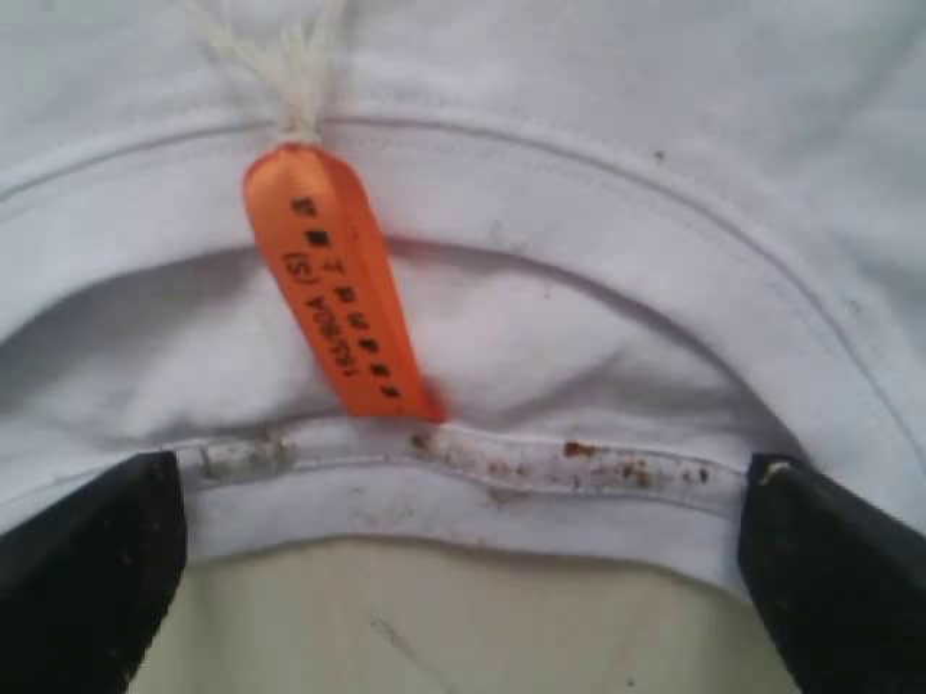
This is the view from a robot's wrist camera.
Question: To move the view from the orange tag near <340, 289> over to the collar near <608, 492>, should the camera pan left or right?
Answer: Right.

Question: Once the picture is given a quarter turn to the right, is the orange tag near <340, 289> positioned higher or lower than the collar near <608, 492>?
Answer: Higher.

